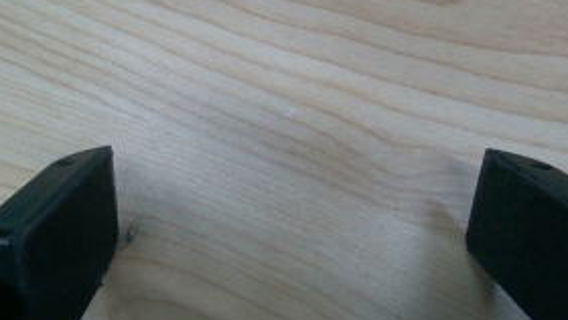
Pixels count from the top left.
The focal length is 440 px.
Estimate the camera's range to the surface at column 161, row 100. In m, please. 0.12
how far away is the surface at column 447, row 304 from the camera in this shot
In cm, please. 10
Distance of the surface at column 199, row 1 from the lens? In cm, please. 13
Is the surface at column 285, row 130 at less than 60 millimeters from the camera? no
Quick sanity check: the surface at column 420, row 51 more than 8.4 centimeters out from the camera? yes
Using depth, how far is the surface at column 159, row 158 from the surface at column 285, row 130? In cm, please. 3
